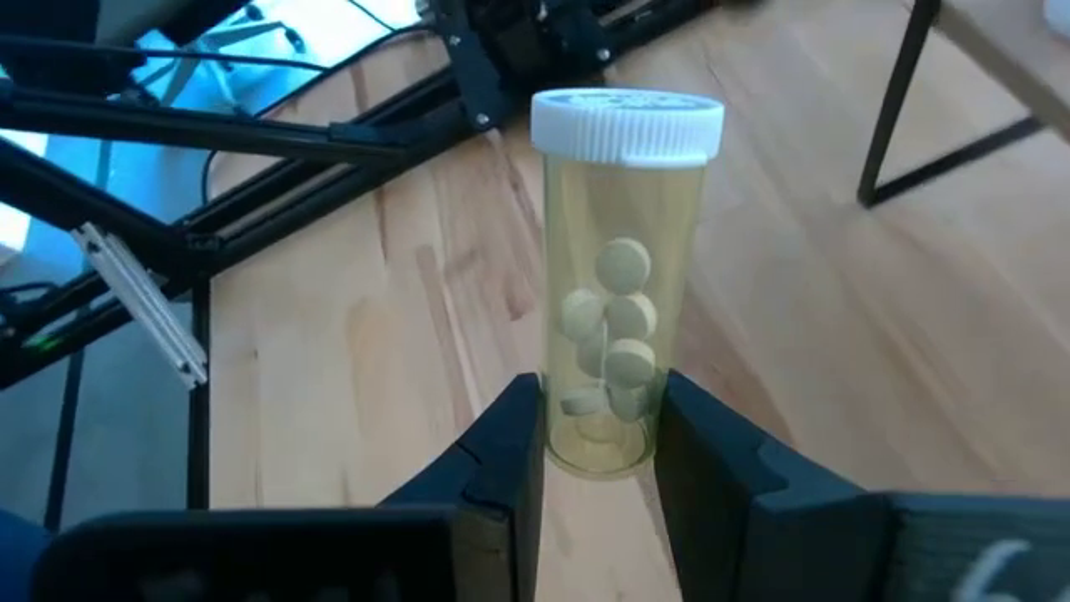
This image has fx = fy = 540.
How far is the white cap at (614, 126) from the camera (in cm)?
7.7
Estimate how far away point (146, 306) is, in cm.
44.5
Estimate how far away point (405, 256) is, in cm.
43.7
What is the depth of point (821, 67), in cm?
37.5
